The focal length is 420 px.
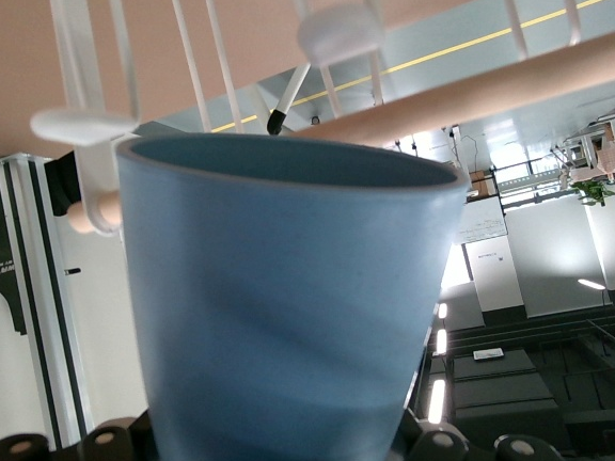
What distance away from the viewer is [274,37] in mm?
384

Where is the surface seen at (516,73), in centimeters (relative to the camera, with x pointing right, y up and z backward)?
(6.3, 4.8, -12.4)

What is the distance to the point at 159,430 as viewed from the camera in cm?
10.4

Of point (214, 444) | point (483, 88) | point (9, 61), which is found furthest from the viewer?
point (9, 61)

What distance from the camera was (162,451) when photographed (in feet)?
0.351

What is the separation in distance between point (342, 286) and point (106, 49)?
360mm

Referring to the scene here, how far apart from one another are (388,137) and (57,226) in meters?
0.581

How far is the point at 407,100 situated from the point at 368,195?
0.077 meters

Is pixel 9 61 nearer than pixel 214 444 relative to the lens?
No

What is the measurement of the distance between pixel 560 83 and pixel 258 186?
107mm

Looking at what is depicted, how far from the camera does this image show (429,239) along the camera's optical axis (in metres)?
0.080

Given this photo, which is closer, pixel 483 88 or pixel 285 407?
pixel 285 407

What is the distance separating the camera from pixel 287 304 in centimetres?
7.7

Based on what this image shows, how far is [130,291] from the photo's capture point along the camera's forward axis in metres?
0.094

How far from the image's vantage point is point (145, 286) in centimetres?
8.5

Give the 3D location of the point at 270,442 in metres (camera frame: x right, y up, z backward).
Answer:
(-0.008, -0.046, -0.090)

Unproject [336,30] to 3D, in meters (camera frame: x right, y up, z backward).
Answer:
(0.007, 0.047, -0.096)

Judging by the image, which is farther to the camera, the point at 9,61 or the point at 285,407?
the point at 9,61

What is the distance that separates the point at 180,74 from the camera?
0.412 metres

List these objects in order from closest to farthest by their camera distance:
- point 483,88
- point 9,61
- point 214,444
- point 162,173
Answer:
point 162,173 < point 214,444 < point 483,88 < point 9,61

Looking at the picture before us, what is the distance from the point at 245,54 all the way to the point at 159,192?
14.58 inches

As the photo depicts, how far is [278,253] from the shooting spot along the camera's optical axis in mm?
73
